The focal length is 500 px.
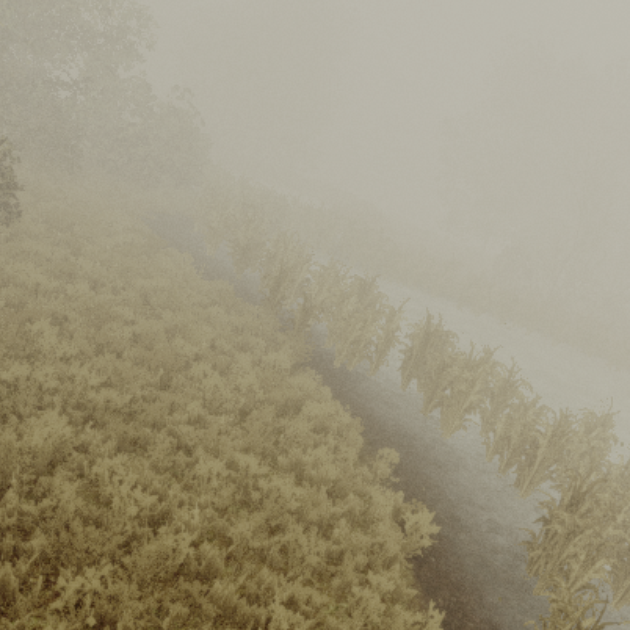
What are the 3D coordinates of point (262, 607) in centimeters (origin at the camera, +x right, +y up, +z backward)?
(-53, -305, -511)

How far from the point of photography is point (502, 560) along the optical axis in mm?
7387

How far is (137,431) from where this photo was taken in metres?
7.52

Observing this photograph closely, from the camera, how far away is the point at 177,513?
5.96m

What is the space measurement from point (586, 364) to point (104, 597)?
2307 centimetres

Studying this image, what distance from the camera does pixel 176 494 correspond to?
6340 millimetres

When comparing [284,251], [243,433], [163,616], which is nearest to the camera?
[163,616]

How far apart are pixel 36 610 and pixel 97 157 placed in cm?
2202

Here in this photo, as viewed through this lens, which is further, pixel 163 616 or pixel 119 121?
pixel 119 121

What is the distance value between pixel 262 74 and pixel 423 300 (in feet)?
105

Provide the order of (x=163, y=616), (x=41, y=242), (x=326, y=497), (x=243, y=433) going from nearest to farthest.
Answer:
(x=163, y=616) → (x=326, y=497) → (x=243, y=433) → (x=41, y=242)

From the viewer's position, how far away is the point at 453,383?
35.8ft

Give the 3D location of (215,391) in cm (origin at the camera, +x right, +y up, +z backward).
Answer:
(-166, -133, -871)

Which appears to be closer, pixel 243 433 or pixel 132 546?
pixel 132 546

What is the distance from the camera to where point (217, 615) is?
16.4 ft

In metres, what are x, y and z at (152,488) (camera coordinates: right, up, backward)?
(-1.99, -2.17, -6.32)

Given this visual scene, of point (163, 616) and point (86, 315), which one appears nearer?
point (163, 616)

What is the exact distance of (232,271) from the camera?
17.2 m

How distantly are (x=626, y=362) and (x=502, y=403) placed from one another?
50.6 feet
